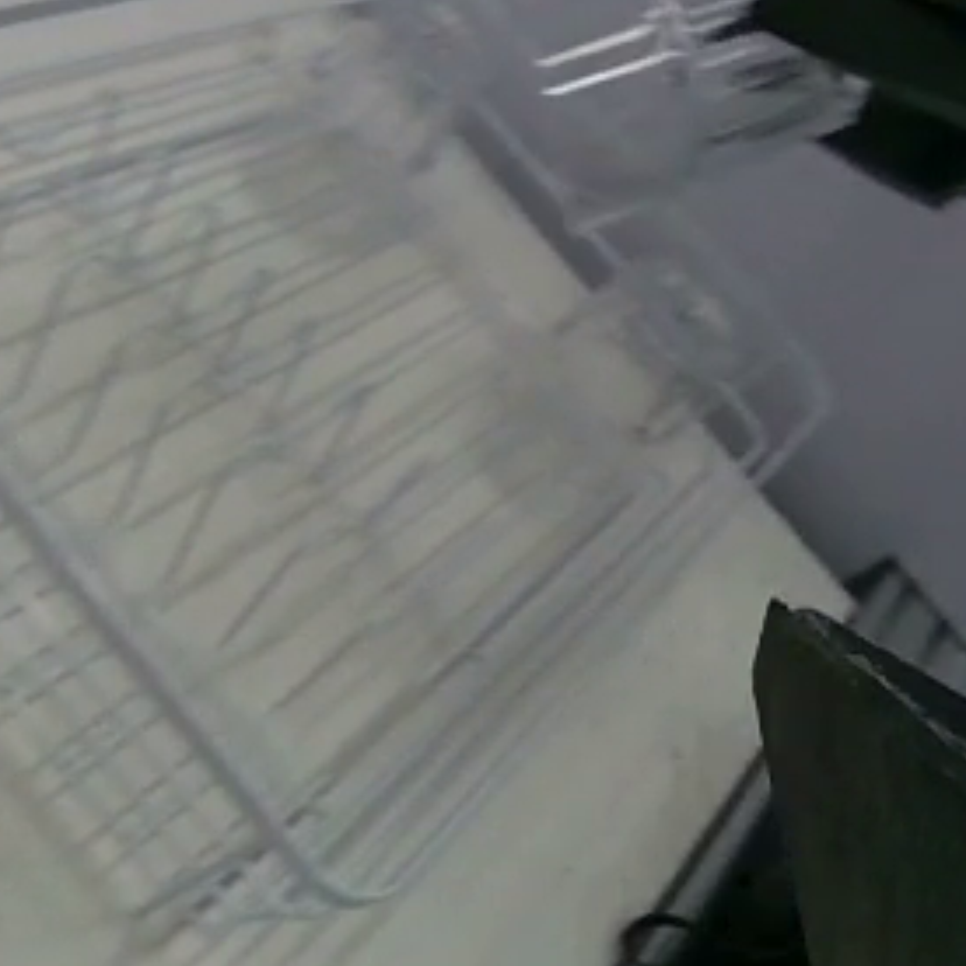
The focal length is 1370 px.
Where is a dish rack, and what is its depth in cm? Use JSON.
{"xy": [110, 327], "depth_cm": 57.4}
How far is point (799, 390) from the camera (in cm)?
79.9
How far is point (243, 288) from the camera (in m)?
0.632
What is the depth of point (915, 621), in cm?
79.0
